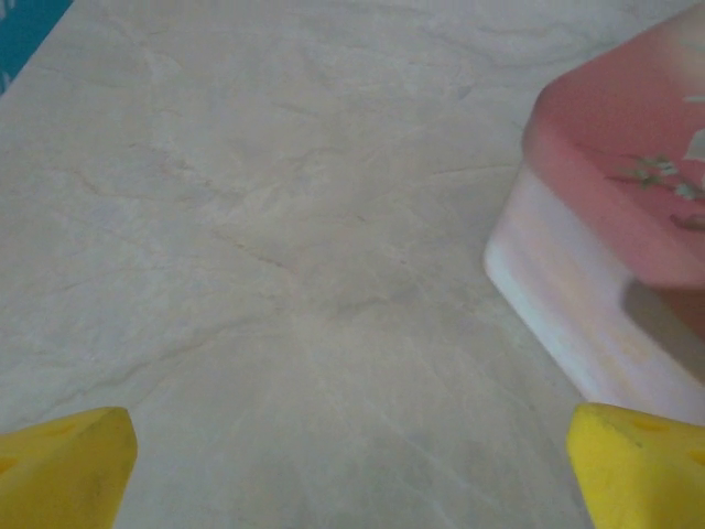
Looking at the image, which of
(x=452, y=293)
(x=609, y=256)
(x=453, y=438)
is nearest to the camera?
(x=609, y=256)

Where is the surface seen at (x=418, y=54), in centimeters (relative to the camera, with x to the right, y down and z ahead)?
(3.9, -11.4, 23.1)

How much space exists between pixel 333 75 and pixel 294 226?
0.09 m

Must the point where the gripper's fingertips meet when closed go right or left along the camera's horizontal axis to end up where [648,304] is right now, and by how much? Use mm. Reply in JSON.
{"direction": "right", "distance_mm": 68}

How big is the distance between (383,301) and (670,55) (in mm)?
116

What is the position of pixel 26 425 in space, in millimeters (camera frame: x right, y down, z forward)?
(-125, 62, 167)

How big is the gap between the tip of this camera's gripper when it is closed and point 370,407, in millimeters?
68

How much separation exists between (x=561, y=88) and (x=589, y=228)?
0.04 metres

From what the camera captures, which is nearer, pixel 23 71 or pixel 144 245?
pixel 144 245

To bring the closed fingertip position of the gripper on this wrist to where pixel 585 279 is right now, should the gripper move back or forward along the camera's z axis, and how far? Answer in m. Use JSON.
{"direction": "forward", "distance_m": 0.023}

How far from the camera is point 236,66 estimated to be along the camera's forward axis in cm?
24.0

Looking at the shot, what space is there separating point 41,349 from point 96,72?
16.5cm

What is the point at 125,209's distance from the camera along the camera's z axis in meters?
0.21

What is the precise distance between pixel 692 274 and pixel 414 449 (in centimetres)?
10.2

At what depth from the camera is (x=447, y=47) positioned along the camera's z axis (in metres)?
0.23

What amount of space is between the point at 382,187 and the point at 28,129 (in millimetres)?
199

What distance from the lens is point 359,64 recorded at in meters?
0.23

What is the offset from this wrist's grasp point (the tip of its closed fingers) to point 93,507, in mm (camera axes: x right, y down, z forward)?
(-48, 10, -13)

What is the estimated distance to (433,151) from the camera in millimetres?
204

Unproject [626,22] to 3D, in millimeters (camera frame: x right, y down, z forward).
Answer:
(148, -129, 227)

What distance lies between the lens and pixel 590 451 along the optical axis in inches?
3.36

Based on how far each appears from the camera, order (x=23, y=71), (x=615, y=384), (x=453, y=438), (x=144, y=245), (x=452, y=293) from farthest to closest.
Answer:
(x=23, y=71)
(x=144, y=245)
(x=452, y=293)
(x=453, y=438)
(x=615, y=384)

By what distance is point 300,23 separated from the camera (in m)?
0.25

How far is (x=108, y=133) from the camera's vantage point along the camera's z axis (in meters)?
0.23

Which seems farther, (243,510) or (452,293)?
(452,293)

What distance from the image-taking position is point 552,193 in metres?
0.11

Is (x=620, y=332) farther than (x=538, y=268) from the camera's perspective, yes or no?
No
